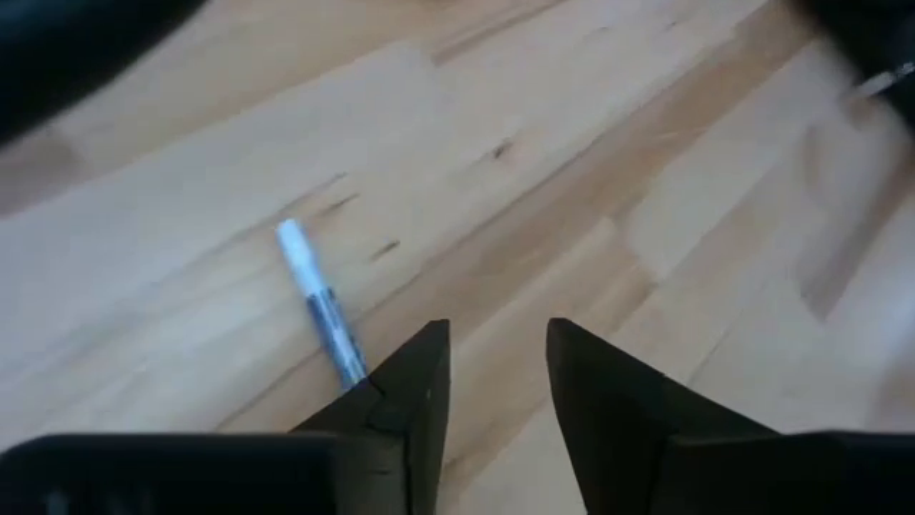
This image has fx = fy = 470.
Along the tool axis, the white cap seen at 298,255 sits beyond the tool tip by 7.5 centimeters.
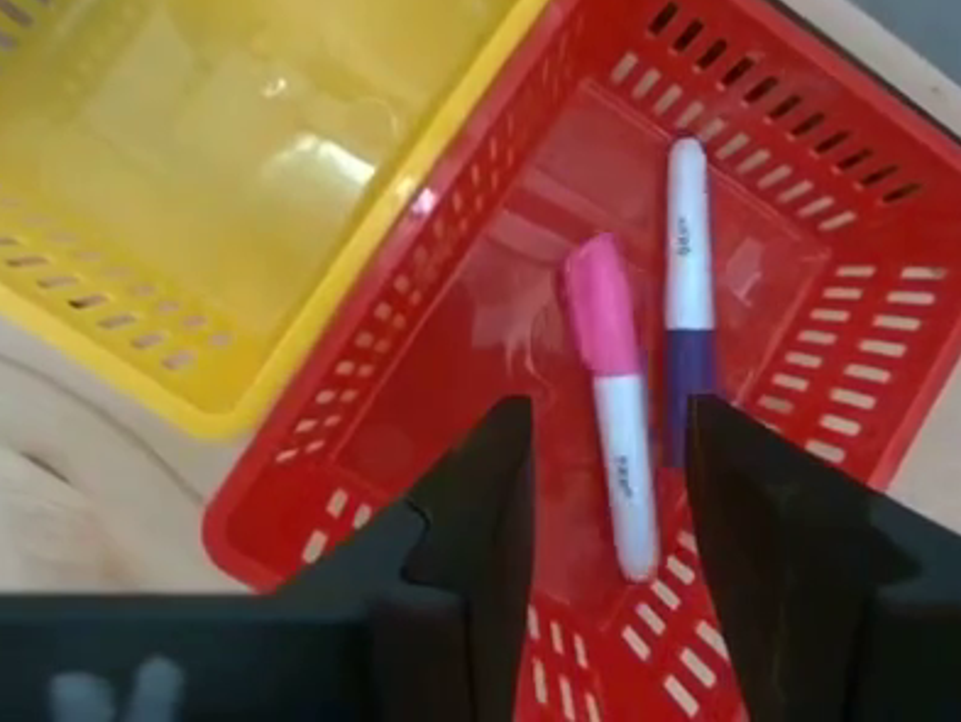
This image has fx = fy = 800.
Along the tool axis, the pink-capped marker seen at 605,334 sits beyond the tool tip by 9.2 centimeters.
